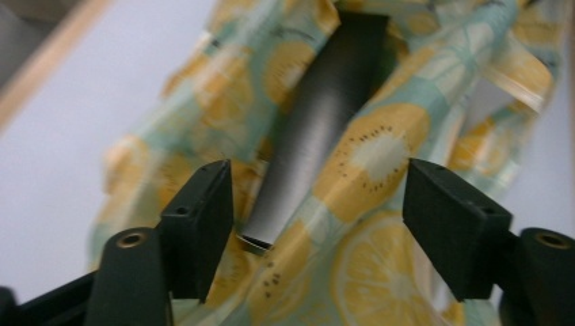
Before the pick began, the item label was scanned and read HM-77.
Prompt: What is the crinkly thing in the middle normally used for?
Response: Holding or wrapping items

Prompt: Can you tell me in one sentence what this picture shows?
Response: A long, dark object lies in a crinkled, fruit-patterned plastic bag or wrapper on a white surface, with black gripper fingers on either side.

Prompt: Find how much deeper point 198,16 is than point 190,239 in this image. Round it.
Response: 25 cm.

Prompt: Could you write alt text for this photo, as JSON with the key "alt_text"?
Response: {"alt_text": "Black gripper fingers around a dark, elongated object in a yellow and pale green fruit-print wrapping on a white surface"}

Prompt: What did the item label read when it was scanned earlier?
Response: HM-77

